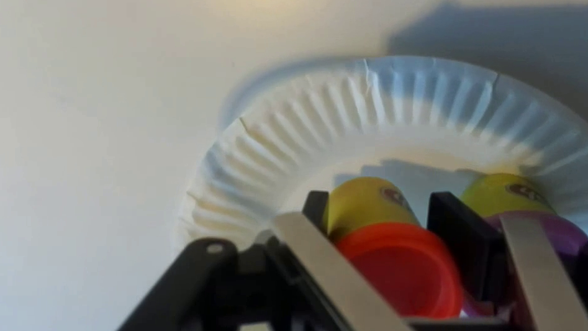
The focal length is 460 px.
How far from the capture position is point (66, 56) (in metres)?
0.224

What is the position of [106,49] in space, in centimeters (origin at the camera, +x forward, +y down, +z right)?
(21.9, -5.6, -9.0)

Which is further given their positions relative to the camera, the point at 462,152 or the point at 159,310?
the point at 462,152

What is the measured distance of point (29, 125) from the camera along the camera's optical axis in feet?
0.794

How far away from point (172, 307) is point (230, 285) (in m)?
0.022

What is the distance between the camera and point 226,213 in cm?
22.7

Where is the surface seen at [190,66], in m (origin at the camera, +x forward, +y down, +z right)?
(0.214, -0.047, -0.049)

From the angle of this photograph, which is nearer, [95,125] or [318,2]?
[318,2]

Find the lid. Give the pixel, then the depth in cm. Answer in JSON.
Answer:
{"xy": [404, 276], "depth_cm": 13.1}

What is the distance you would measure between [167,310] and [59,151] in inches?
7.33

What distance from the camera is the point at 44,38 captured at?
0.729 ft

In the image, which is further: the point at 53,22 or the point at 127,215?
the point at 127,215

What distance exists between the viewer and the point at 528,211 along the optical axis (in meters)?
0.162

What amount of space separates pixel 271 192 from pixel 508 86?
0.380 ft

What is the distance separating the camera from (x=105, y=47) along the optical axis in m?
0.218

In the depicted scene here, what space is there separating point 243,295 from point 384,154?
117 mm

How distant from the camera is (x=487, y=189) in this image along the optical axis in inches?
7.49

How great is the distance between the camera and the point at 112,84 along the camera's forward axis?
0.736 feet
